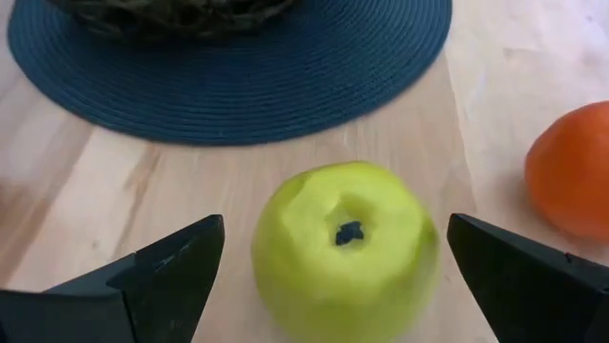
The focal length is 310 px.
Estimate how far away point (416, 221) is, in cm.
10.6
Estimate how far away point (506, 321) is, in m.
0.080
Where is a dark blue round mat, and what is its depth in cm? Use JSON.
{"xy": [238, 86], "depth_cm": 21.1}
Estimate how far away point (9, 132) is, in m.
0.192
